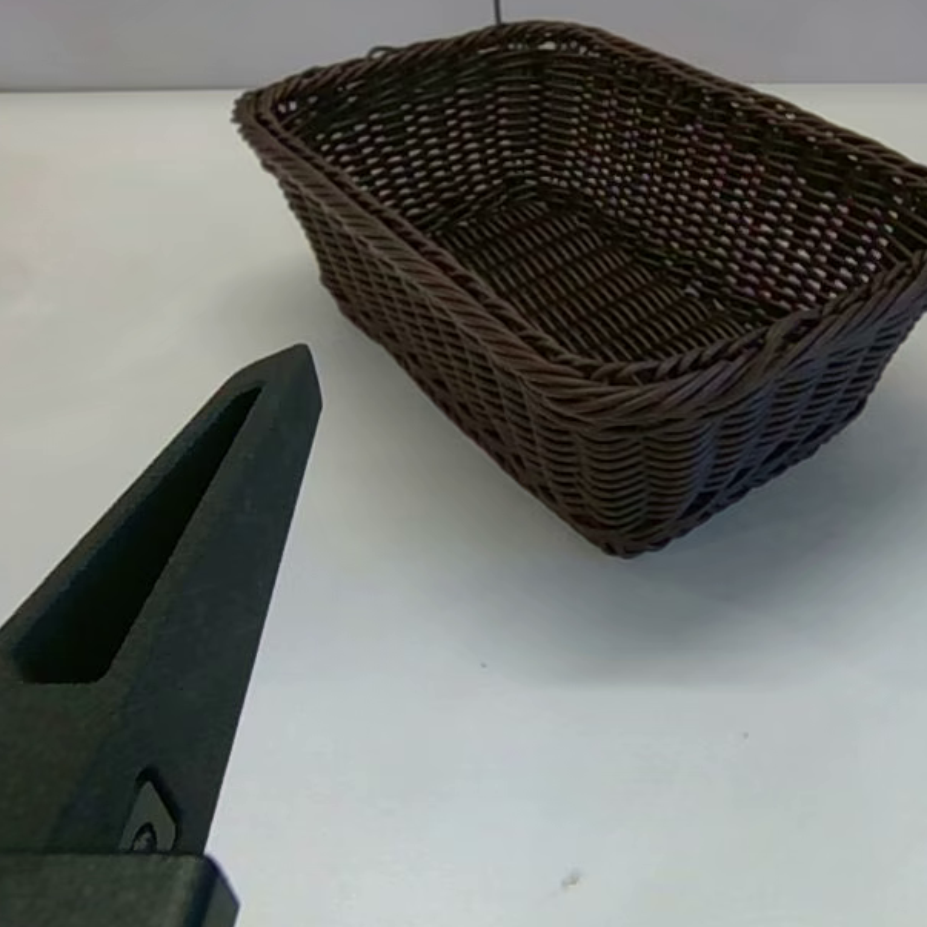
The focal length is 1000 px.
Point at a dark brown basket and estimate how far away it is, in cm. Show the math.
Position in the image: (638, 259)
Edges: (434, 399), (697, 70)
Span in pixels = √((697 − 434)² + (399 − 70)²) = 421 px
Physical span ≈ 19.6 cm
Depth = focal length × physical span ÷ span in pixels = 1000 × 19.6 ÷ 421 = 46.6 cm
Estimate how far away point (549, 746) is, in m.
0.304
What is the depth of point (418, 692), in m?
0.321
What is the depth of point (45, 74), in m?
0.714
